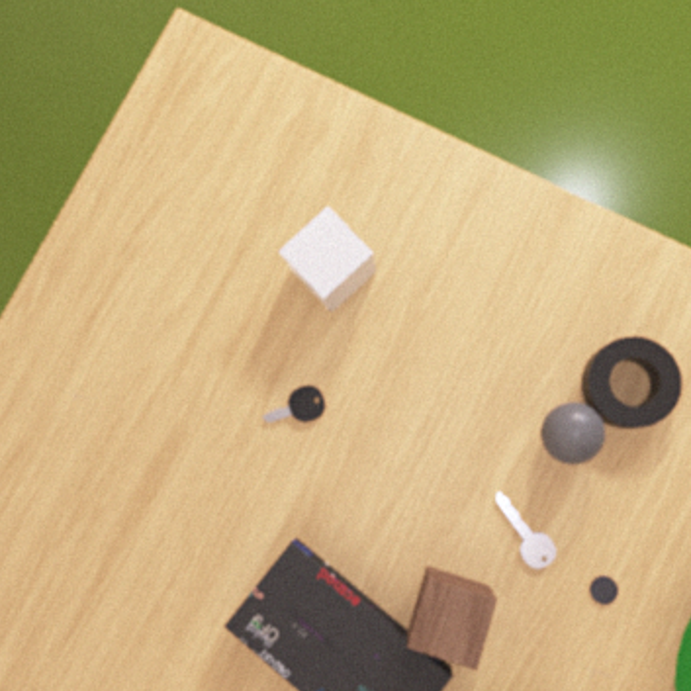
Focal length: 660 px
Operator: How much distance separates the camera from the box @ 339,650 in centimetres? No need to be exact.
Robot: ~40 centimeters
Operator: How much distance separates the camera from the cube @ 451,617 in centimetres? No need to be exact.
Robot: ~38 centimeters
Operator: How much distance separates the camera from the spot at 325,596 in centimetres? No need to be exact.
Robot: ~40 centimeters
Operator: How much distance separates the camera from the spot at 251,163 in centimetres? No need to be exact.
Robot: ~48 centimeters
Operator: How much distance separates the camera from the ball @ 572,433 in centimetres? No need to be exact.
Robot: ~39 centimeters
